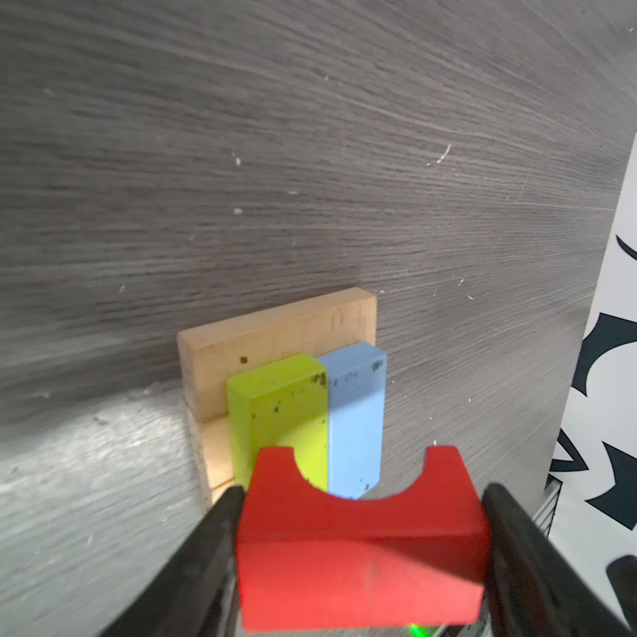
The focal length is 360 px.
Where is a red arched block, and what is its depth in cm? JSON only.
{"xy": [339, 562], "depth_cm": 7.2}
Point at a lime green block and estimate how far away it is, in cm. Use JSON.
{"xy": [275, 394], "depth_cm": 10.8}
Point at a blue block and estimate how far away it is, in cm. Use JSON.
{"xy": [356, 366], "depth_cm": 12.9}
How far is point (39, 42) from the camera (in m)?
0.077
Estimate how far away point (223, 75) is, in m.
0.102
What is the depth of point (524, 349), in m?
0.316
